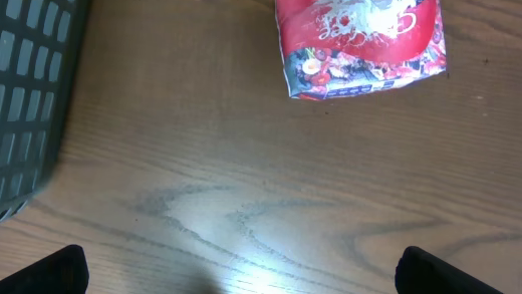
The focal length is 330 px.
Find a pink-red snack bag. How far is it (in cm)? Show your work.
Pixel: (360, 17)
Edges: (280, 36), (441, 18)
Span in pixels = √((441 - 280)² + (36 - 18)²) = 162 px
Actual span ≈ 13.5 cm
Depth = focal length × actual span / span in pixels = 330 × 13.5 / 162 = 27.5 cm
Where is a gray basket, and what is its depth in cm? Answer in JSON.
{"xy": [1, 15], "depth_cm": 21.0}
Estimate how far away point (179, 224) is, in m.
0.346
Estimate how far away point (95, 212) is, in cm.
35.0
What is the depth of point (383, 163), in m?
0.329
